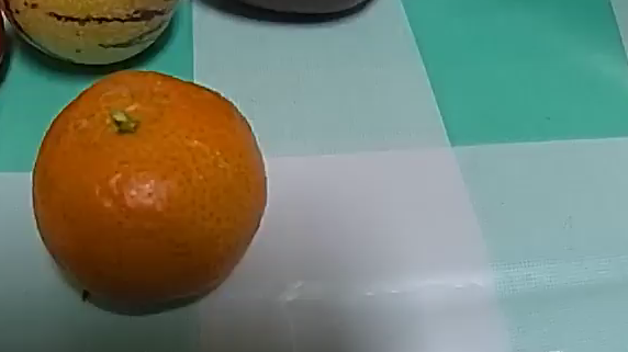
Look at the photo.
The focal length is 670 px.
Which way does the orange fruit @ (145, 171) need to move, left or right, to be horizontally centred in the photo?
Answer:
right
Is the 8.9 cm opening of the gripper wide enough for the orange fruit @ (145, 171)?
Answer:
yep
